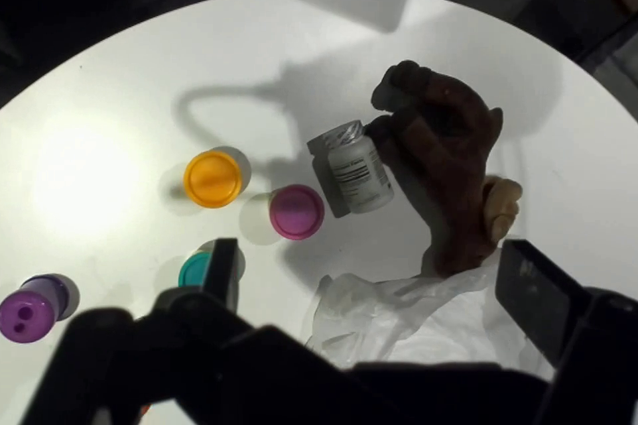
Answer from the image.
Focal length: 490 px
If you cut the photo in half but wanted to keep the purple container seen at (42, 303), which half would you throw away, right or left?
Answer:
right
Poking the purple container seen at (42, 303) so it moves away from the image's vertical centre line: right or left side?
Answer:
right
